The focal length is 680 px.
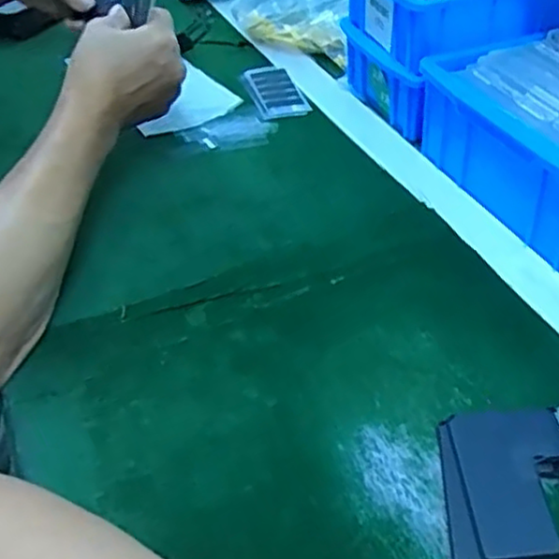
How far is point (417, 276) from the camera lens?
17.40 inches

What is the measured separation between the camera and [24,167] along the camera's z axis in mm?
429

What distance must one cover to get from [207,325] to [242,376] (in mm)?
47

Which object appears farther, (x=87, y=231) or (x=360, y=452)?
(x=87, y=231)

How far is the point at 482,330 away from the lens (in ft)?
1.320

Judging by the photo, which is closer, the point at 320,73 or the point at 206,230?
the point at 206,230

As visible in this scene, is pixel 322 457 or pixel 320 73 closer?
pixel 322 457

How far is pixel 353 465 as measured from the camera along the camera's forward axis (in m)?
0.342

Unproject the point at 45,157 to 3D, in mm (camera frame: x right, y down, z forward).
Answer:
(-143, -76, 435)

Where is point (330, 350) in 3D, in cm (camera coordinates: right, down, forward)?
(3.0, 4.1, 39.7)

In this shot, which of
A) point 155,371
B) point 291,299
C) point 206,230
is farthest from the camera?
point 206,230

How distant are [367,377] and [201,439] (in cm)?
9.5

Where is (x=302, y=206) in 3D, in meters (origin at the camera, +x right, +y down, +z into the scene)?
(0.018, -0.054, 0.503)

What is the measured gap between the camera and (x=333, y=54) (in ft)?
2.233

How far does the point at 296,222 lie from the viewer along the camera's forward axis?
0.488 metres

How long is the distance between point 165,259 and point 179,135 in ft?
0.536

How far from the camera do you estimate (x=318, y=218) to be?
489 mm

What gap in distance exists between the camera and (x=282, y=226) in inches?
19.06

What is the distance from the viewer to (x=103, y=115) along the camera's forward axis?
48.7cm

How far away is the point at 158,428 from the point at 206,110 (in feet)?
1.122

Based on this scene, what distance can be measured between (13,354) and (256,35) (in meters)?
0.478

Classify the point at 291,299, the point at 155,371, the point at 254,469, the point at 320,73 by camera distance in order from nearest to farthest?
the point at 254,469 < the point at 155,371 < the point at 291,299 < the point at 320,73

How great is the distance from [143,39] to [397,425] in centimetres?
32.9
